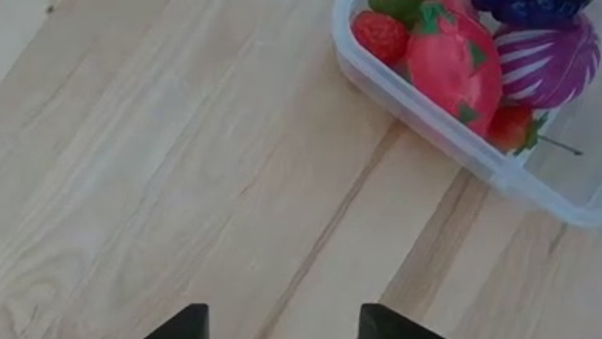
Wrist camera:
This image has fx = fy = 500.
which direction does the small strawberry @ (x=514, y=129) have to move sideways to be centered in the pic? Left
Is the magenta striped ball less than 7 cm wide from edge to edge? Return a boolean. True
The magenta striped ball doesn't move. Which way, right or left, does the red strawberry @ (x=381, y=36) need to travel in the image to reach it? Right
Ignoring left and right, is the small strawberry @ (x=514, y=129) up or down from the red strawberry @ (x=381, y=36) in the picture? Down
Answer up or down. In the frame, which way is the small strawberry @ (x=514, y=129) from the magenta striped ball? Down
